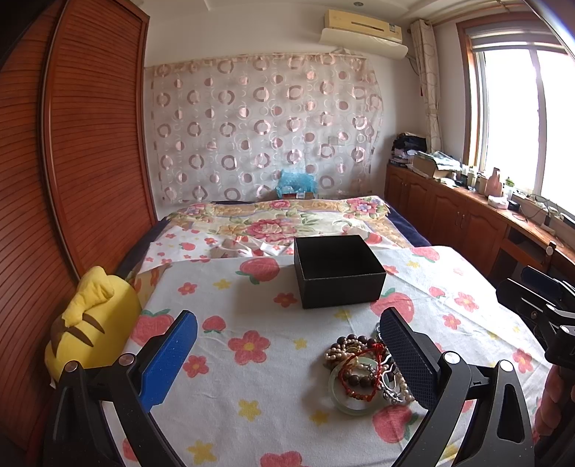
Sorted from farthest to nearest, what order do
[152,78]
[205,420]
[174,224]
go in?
[152,78] > [174,224] > [205,420]

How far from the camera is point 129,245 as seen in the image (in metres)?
0.929

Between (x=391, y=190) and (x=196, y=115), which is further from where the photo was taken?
(x=391, y=190)

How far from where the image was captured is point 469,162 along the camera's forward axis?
1447 mm

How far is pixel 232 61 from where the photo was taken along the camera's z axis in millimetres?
1608

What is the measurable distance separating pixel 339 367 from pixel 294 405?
0.217 ft

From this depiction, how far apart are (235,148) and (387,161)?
1554mm

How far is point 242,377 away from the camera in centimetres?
22.2

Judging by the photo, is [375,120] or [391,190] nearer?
[375,120]

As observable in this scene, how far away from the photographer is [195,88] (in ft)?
5.472

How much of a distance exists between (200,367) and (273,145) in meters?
2.052

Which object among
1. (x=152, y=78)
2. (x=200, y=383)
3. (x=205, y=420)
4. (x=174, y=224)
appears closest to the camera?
(x=205, y=420)

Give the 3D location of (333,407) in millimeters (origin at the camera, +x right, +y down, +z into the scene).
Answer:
(49, 183, 186)

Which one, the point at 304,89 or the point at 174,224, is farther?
the point at 304,89

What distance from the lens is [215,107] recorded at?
178.1 centimetres

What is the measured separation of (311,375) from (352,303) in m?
0.138

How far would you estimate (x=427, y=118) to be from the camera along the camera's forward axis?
5.552 feet

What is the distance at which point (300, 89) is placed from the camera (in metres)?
1.804

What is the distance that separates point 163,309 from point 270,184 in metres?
1.956

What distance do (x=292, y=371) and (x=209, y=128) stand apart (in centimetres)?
211.6

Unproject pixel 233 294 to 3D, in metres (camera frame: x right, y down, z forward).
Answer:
(-0.088, 0.099, 0.358)

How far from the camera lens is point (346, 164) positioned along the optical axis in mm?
2129

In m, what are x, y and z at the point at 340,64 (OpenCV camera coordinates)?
(0.497, -1.634, 1.695)
